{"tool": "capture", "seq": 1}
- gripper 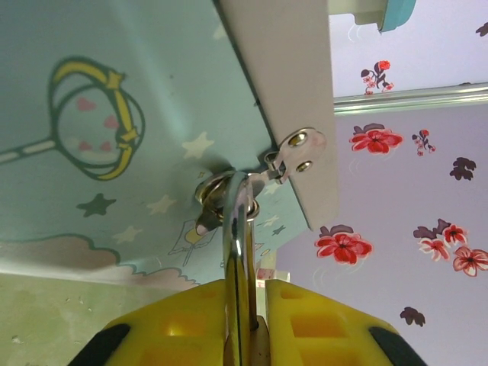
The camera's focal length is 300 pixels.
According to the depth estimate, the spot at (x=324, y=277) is 0.64 metres from the camera.
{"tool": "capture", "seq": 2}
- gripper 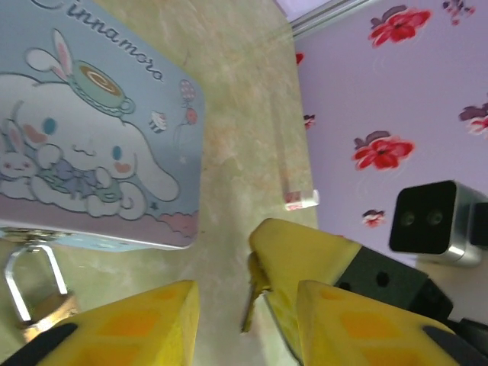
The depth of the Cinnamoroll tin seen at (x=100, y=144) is 0.16 metres.
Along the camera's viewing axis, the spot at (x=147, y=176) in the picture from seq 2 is 0.18 metres out.
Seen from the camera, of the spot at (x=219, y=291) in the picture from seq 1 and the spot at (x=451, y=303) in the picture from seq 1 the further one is the spot at (x=451, y=303) in the picture from seq 1.
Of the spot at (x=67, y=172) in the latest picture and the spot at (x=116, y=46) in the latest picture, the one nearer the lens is the spot at (x=67, y=172) in the latest picture.
